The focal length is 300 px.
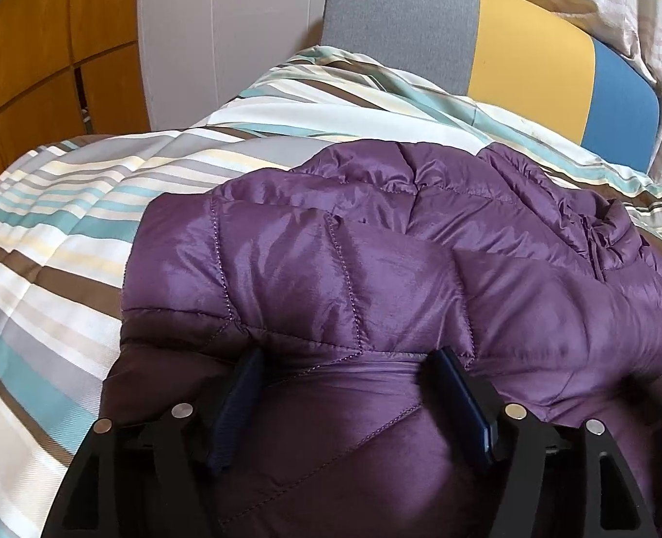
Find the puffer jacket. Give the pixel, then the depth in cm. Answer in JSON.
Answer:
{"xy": [397, 263], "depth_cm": 11.6}

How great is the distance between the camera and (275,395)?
0.319 ft

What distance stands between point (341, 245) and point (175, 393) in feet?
0.271

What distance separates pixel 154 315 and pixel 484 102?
31.44 inches

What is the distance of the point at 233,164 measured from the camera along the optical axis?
21.4 cm

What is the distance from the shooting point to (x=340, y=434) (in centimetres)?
8.2

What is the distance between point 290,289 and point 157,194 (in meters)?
0.153

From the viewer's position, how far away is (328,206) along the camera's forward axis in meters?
0.143

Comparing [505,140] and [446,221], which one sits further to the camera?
[505,140]

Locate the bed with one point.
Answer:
[58,254]

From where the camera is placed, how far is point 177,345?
0.107m

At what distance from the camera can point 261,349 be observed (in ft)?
0.345

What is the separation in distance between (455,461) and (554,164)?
79.5cm

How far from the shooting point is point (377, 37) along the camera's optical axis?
1.855 feet

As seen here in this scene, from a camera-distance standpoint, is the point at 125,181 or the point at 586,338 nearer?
the point at 586,338

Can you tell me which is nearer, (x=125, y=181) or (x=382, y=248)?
(x=382, y=248)

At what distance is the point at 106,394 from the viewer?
0.082 metres

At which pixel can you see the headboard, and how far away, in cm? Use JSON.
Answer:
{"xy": [519, 46], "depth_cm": 48.8}

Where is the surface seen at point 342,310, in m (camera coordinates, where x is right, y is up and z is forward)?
(0.004, -0.015, 0.107)

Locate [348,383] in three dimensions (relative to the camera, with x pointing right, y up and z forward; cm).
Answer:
(0.6, -3.9, 9.8)
